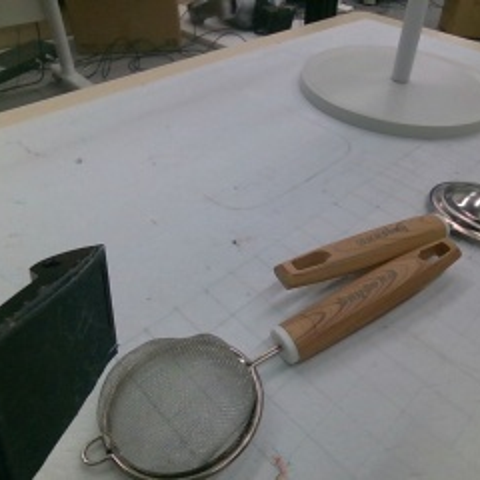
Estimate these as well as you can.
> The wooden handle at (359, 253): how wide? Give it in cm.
1.9
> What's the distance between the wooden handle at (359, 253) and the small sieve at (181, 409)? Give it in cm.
12.2
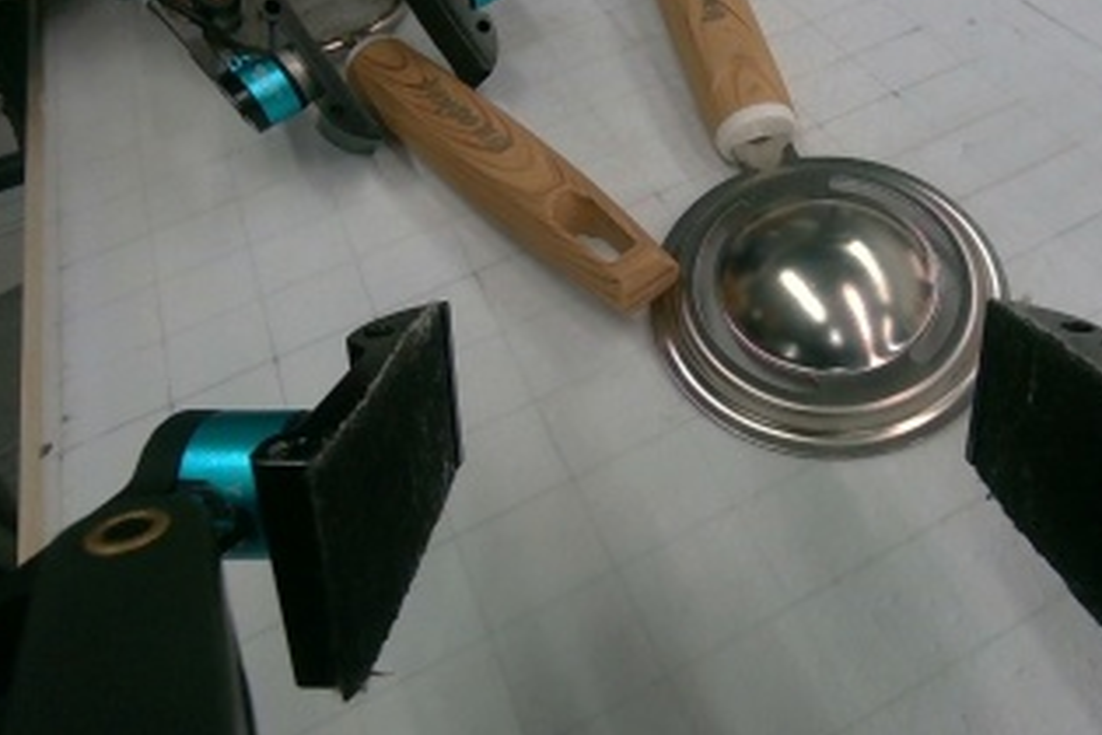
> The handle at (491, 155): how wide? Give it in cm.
2.1
